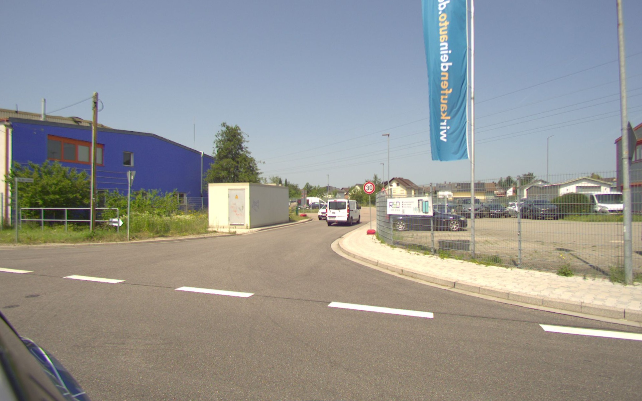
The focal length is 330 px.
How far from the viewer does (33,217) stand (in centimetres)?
1917

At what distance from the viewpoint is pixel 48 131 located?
21.8 meters

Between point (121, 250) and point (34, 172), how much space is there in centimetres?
1266

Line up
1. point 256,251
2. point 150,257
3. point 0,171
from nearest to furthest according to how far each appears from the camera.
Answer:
1. point 150,257
2. point 256,251
3. point 0,171

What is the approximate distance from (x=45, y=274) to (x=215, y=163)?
32551 mm

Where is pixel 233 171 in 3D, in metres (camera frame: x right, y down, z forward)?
(-8.20, -2.73, 33.24)

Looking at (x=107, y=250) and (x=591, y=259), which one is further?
(x=107, y=250)

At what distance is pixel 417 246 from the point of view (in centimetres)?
1164

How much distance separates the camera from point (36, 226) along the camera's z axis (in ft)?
64.0

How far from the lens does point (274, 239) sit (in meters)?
17.1

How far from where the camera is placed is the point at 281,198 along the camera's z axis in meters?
26.3

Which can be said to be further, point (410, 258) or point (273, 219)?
point (273, 219)

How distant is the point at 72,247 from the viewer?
1348 centimetres

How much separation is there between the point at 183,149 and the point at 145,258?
25.7 m

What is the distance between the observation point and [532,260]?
895 cm

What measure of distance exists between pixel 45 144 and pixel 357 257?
22.6 metres

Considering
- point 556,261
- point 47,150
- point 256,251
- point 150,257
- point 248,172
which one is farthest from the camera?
point 248,172

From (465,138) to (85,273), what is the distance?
10116 millimetres

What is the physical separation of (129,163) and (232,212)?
1726 cm

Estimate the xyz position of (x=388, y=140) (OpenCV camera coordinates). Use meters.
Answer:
(6.47, -5.08, 29.69)

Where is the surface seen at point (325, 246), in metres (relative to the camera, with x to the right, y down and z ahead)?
(0.39, 1.94, 14.16)

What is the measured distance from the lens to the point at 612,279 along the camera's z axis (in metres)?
6.38

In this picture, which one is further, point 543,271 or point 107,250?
point 107,250
